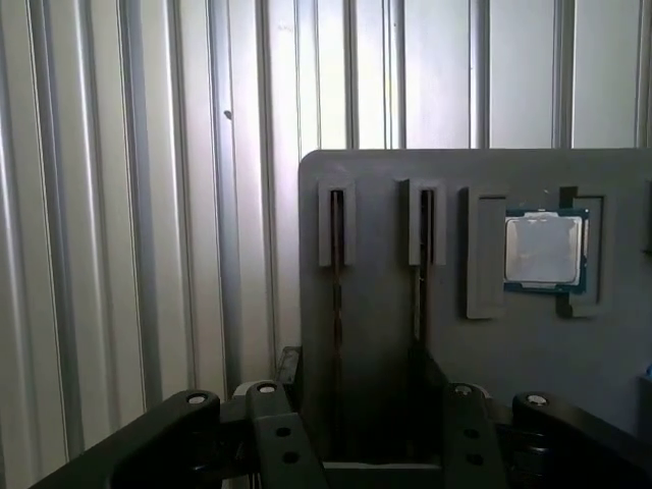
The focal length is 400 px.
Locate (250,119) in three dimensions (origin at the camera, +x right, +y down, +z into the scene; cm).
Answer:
(-3.5, -5.9, 18.4)

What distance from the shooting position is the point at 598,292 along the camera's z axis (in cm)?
17.6

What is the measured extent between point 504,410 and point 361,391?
0.086 m

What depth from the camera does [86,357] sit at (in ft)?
0.632

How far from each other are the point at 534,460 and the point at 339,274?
3.72 inches

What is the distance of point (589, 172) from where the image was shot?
0.589ft

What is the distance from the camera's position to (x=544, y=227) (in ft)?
0.569

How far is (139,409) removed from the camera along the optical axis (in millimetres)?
195

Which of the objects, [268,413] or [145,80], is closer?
[268,413]

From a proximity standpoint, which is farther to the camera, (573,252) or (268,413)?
(573,252)

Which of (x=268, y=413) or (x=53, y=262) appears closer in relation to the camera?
(x=268, y=413)

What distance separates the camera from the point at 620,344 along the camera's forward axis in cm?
18.7

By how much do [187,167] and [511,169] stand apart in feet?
0.482

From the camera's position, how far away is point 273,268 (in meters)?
0.190

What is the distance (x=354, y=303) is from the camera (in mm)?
182

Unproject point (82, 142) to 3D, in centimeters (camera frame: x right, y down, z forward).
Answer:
(-11.3, -4.9, 18.4)

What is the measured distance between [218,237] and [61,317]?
3.35 inches

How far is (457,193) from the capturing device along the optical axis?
177mm

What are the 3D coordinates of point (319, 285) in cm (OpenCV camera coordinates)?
(-0.3, 1.6, 18.2)

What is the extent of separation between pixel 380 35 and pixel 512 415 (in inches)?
6.37

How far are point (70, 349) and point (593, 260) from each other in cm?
24.5
